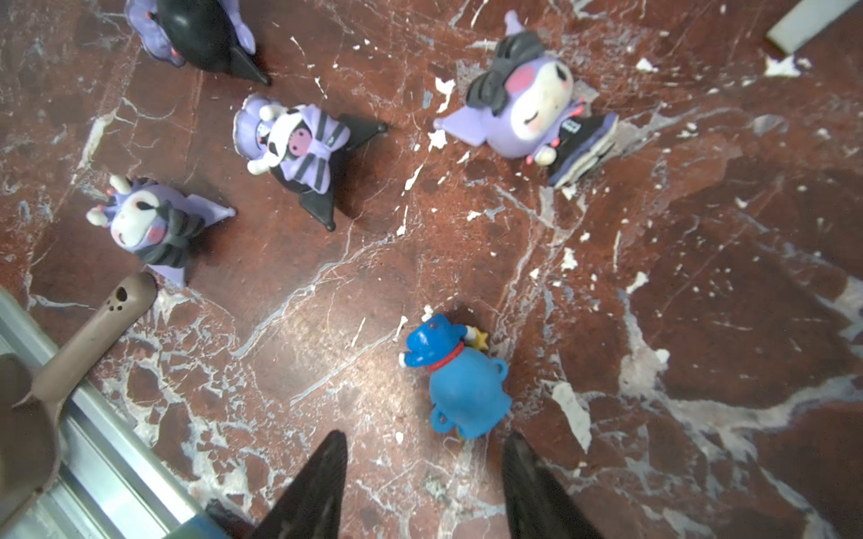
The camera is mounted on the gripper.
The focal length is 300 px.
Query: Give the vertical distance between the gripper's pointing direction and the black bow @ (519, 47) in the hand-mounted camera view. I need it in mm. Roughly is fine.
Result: Moving 106 mm up aligns it.
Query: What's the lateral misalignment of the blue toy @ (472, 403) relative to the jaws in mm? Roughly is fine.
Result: It's 21 mm to the right.
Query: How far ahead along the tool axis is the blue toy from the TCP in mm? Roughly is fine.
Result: Around 19 mm to go.
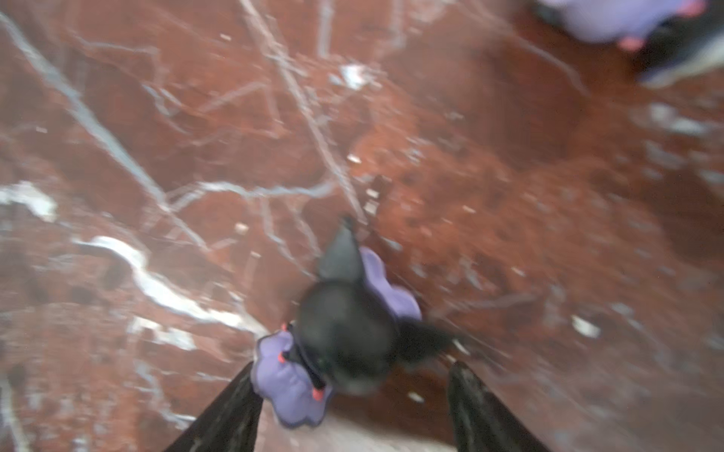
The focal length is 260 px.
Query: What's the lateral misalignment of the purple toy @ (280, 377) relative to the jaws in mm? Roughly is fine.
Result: It's 20 mm to the left.
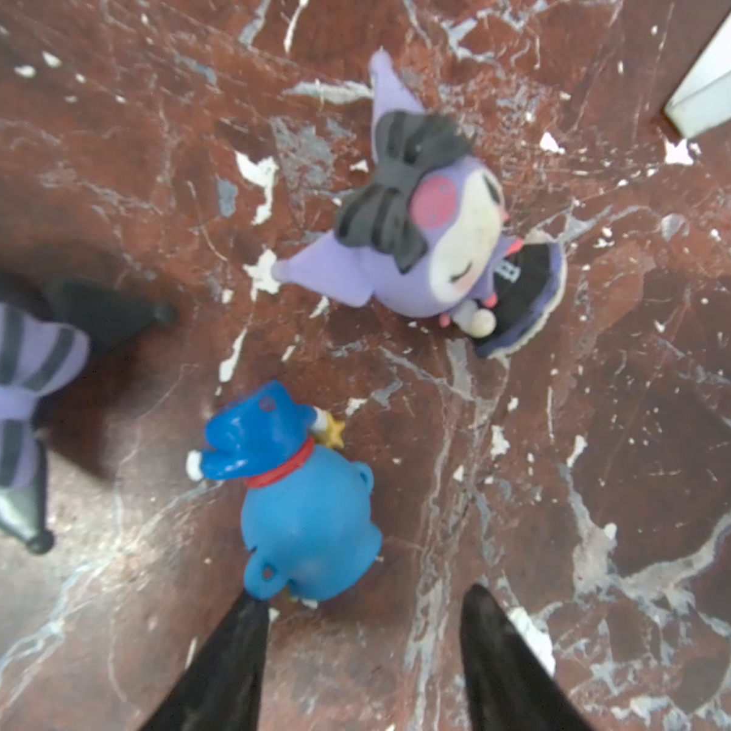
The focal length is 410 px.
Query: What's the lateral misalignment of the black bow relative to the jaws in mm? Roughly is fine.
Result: It's 13 mm to the right.
